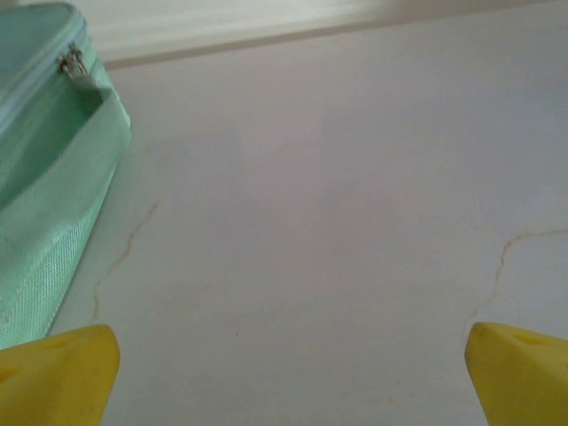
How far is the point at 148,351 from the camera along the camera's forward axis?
0.535 ft

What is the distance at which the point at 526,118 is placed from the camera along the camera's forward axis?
247 mm

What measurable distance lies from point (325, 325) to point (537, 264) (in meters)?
0.11

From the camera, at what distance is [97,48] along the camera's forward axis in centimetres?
40.2

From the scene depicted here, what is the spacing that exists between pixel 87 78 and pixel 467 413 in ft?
0.89

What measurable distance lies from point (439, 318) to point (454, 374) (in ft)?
0.08

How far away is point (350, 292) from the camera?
0.17 meters

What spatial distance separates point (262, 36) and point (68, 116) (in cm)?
27.5

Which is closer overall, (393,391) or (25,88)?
(393,391)

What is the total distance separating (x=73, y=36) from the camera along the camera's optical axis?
216 mm

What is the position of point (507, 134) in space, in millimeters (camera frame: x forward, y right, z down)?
(238, 153, -54)

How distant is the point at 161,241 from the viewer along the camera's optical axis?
20.7 centimetres

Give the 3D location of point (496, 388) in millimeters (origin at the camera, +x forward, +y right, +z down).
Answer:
(81, 50, 41)

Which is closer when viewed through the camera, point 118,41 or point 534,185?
point 534,185

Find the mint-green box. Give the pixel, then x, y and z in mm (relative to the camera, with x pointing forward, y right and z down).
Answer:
[44, 196], at (172, -119, -8)

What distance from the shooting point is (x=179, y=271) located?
19.1 centimetres

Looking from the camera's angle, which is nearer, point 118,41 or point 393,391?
point 393,391

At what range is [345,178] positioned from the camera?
22.5 centimetres
